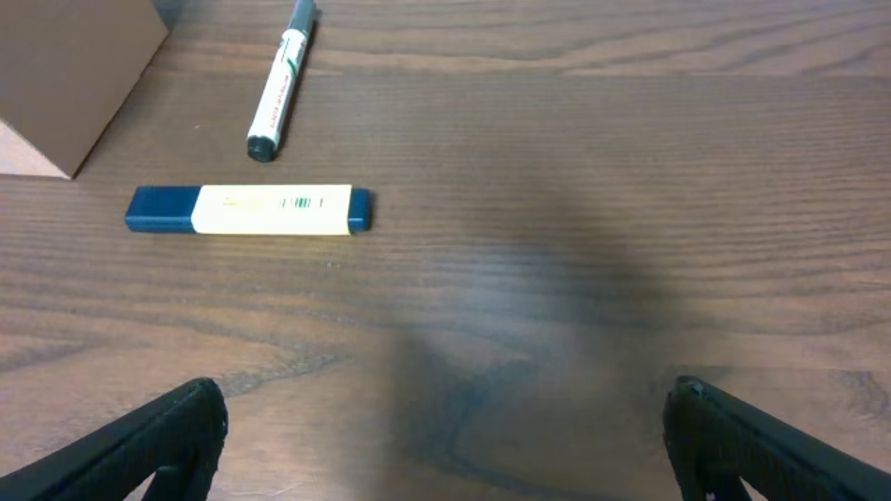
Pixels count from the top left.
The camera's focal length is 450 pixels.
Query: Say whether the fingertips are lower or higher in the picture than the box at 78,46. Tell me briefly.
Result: The fingertips are lower in the picture.
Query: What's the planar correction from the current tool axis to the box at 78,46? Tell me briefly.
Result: 20.1cm left and 7.0cm up.
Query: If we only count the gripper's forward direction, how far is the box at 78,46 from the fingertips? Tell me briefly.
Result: Around 19.7cm forward.
